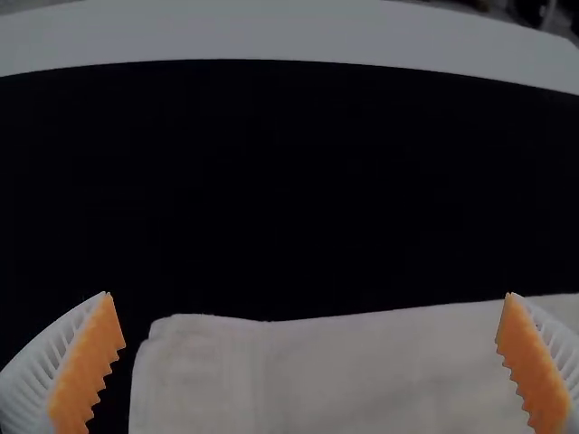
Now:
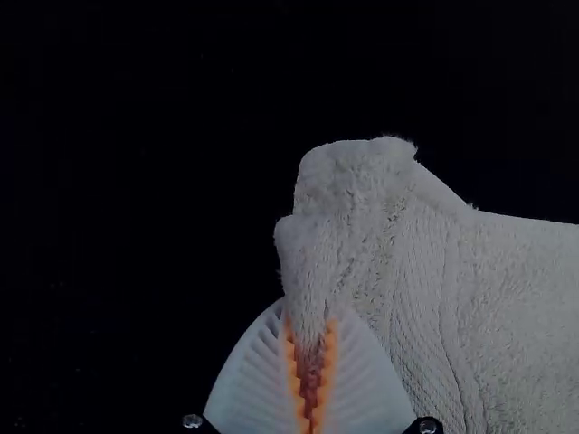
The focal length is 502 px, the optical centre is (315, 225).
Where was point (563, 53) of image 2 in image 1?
[375, 200]
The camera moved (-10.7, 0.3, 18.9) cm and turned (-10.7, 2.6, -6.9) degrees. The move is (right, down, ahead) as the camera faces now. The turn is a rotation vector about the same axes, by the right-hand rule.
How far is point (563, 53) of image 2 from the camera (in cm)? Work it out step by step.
Same point in image 1: (375, 200)
Lens distortion: too large to triangulate
Depth ≈ 24.5 cm
